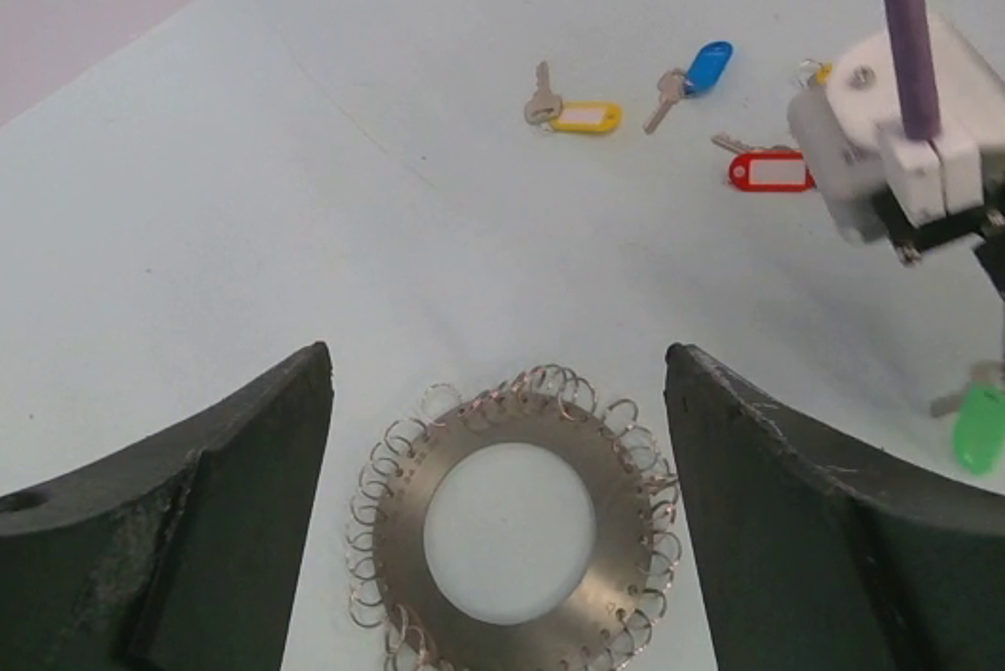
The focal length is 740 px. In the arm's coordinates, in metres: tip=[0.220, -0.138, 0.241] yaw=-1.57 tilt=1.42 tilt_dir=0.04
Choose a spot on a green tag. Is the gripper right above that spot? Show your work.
Green tag: pixel (988, 409)
Going straight down, the gripper lands at: (616, 555)
Gap right in the image ≈ 0.164 m
Gap up in the image ≈ 0.046 m
Image right, in the arm's axes = (cos(yaw), sin(yaw)) = (cos(-1.57), sin(-1.57)) = (0.001, -1.000)
Image up, in the arm's axes = (-sin(yaw), cos(yaw)) = (1.000, 0.001)
Move = gap right · image right + gap up · image up = 0.164 · (0.001, -1.000) + 0.046 · (1.000, 0.001) = (0.046, -0.164) m
Goal = tip + move = (0.220, -0.138) + (0.046, -0.164) = (0.266, -0.302) m
Distance to move = √(0.046² + (-0.164)²) = 0.170 m
Lined up (within 0.02 m)? 0.170 ≥ 0.02, so no
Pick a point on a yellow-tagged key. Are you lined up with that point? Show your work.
Yellow-tagged key: pixel (580, 116)
Going straight down, the gripper lands at: (616, 555)
Gap right in the image ≈ -0.002 m
Gap up in the image ≈ 0.262 m
Image right, in the arm's axes = (cos(yaw), sin(yaw)) = (cos(-1.57), sin(-1.57)) = (0.001, -1.000)
Image up, in the arm's axes = (-sin(yaw), cos(yaw)) = (1.000, 0.001)
Move = gap right · image right + gap up · image up = -0.002 · (0.001, -1.000) + 0.262 · (1.000, 0.001) = (0.262, 0.002) m
Goal = tip + move = (0.220, -0.138) + (0.262, 0.002) = (0.482, -0.136) m
Distance to move = √(0.262² + 0.002²) = 0.262 m
Lined up (within 0.02 m)? 0.262 ≥ 0.02, so no
